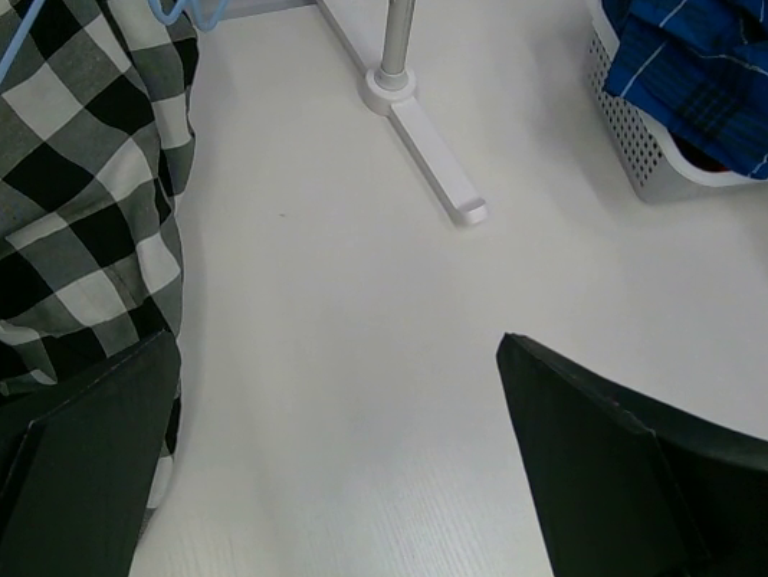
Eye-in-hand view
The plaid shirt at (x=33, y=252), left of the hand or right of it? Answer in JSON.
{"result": "left"}

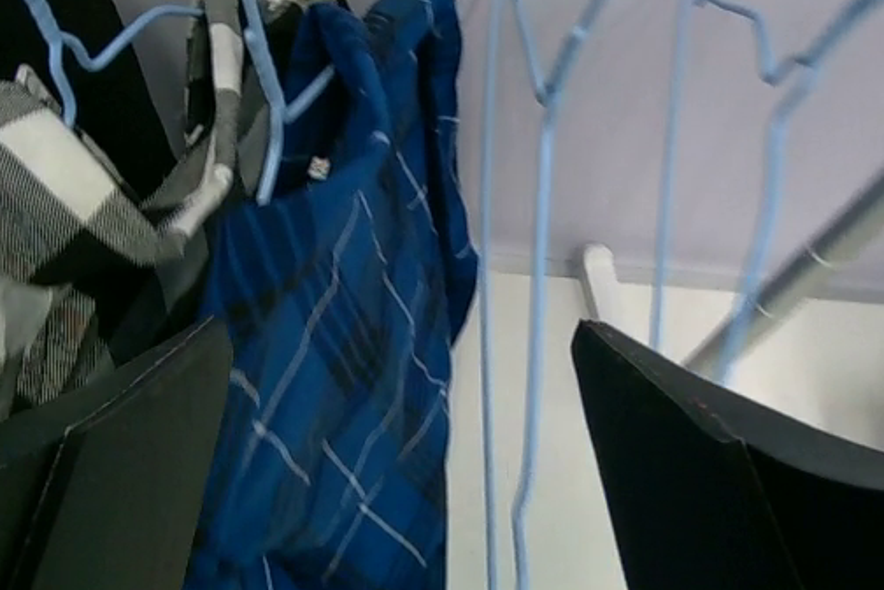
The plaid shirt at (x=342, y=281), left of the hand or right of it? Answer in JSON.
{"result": "left"}

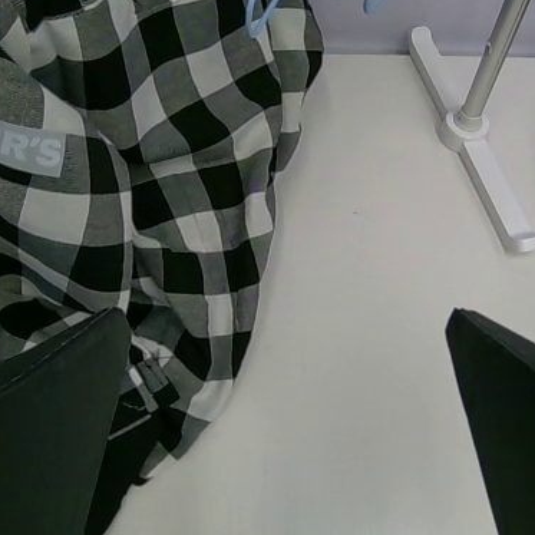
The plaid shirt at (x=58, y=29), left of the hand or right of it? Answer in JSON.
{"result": "left"}

